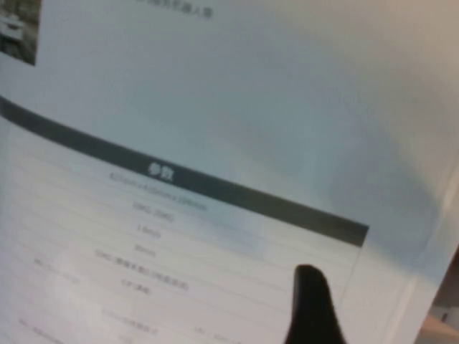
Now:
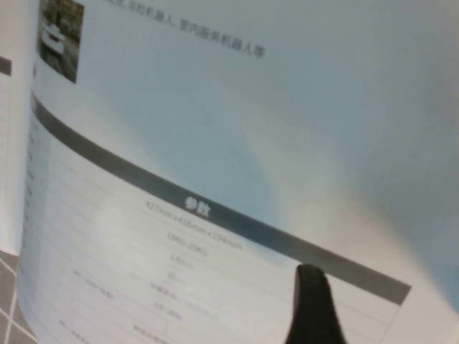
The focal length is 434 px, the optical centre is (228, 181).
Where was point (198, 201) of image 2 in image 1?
[161, 166]
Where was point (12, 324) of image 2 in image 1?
out of view
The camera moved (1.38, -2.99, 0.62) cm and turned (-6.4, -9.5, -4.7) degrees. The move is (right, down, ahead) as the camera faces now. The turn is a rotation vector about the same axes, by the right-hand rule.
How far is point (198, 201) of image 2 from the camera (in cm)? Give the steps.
Match in image 1: (161, 166)
Lens distortion: small
With the camera's turn undone = (161, 166) rotated by (6.4, 9.5, 4.7) degrees = (237, 115)
Parallax in y = 115 - 201 = -86 px
Pixels from centre = 115 - 181 = -66 px
Depth = (focal length * move down - pixels from centre * move ahead) / parallax = (434 * (-2.99) - (-66) * 0.62) / (-86) = (-1297.66 - (-40.92)) / (-86) = -1256.74 / (-86) = 14.6 cm
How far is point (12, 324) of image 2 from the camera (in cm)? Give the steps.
Match in image 1: out of view, so can't triangulate
Estimated depth ~ 29.6 cm
